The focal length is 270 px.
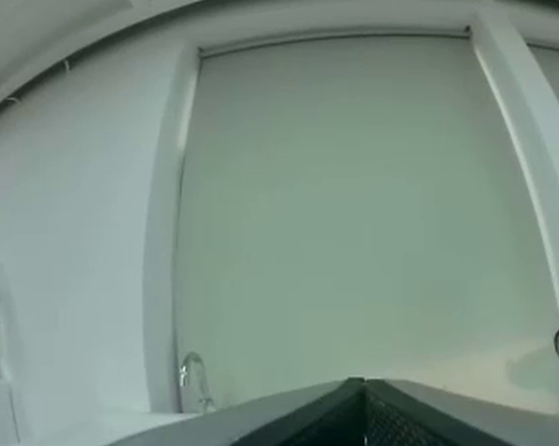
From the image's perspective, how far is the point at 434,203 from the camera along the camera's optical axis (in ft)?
3.170

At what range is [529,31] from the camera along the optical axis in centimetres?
110.6

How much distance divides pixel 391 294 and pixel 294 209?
49.7 centimetres

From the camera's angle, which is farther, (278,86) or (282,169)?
(278,86)

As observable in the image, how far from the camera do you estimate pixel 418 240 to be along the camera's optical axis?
93.4 centimetres

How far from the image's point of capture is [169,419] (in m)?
0.781

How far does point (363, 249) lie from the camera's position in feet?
3.196

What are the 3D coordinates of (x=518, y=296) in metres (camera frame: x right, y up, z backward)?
(0.896, -0.276, -0.758)

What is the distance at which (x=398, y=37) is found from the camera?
4.408 feet

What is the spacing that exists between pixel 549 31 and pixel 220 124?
213.4 cm

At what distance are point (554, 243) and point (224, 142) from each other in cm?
153.2

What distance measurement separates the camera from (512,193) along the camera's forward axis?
2.942 feet

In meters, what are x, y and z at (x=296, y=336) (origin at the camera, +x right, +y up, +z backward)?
(0.047, -0.399, -0.927)

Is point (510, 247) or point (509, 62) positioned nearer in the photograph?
point (510, 247)

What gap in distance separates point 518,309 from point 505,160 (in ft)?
2.241

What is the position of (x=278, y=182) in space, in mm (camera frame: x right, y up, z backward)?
(-6, 169, -1156)

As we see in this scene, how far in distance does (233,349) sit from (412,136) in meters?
1.143

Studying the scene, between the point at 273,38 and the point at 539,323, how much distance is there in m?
1.959

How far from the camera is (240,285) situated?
1.044 m

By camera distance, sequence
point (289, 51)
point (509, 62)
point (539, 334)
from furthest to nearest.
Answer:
point (289, 51), point (509, 62), point (539, 334)

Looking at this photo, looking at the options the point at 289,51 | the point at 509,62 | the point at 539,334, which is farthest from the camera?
the point at 289,51

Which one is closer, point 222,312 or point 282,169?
point 222,312

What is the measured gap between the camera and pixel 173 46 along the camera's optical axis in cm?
141.7
